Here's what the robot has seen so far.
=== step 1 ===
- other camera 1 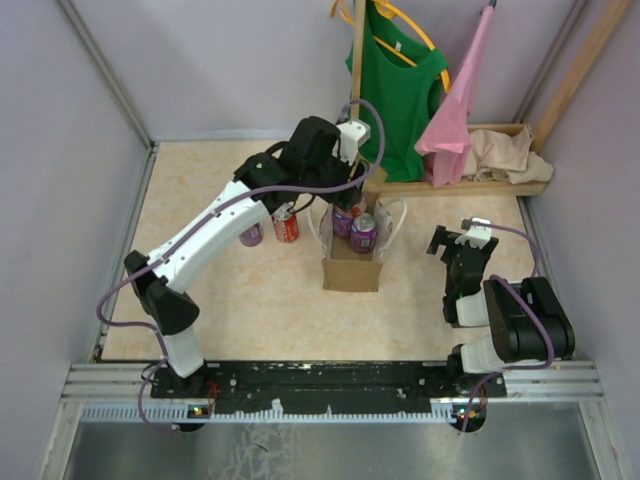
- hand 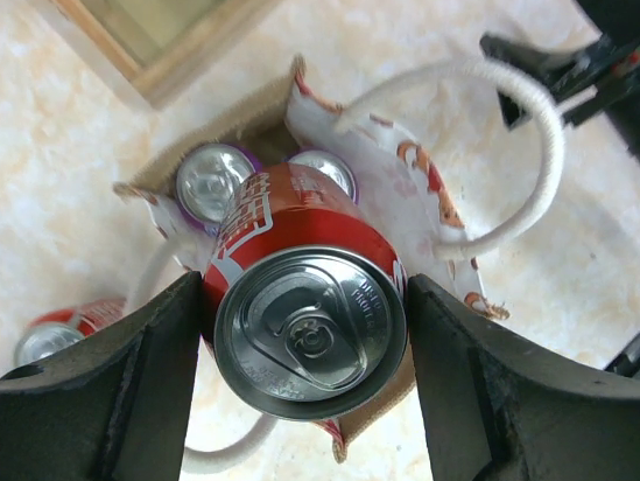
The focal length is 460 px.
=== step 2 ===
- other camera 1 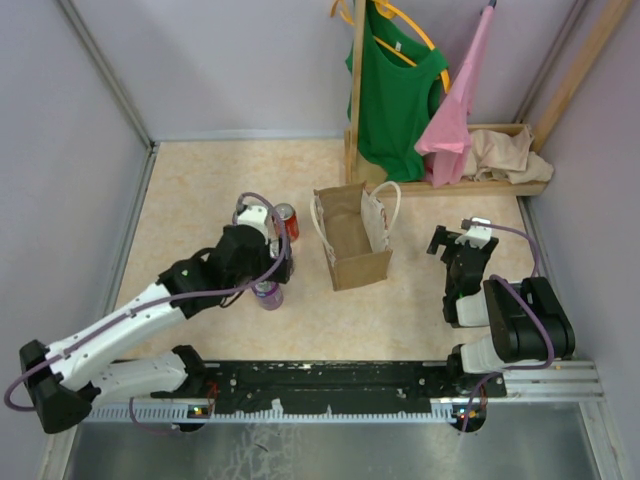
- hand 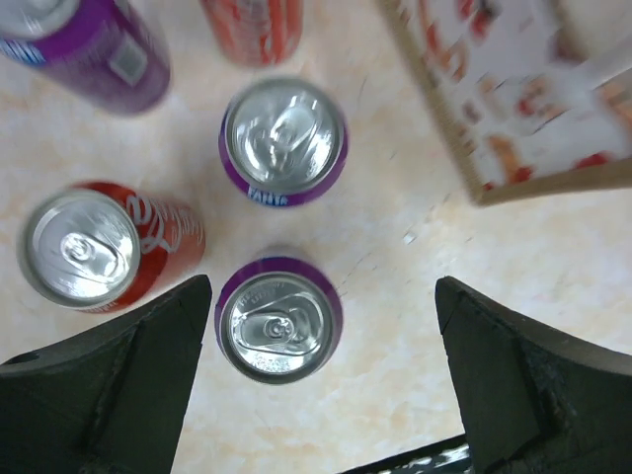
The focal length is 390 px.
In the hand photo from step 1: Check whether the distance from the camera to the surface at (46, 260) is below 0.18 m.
No.
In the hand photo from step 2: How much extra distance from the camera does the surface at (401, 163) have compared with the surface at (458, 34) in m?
~0.080 m.
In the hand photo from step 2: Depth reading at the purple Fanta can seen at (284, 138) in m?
~0.178 m.
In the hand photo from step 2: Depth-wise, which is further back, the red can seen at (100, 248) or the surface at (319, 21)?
The surface at (319, 21).
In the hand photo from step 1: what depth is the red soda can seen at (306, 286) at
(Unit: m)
~0.126 m.
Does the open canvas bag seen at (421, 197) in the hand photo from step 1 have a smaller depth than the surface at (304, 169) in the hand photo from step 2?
No.
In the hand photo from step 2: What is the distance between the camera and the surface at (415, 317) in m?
~0.301 m.
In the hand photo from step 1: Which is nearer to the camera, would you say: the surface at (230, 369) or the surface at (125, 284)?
The surface at (230, 369).
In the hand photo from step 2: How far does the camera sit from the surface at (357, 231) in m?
~0.295 m.
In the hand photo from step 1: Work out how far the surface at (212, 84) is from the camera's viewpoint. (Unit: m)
~0.417 m.
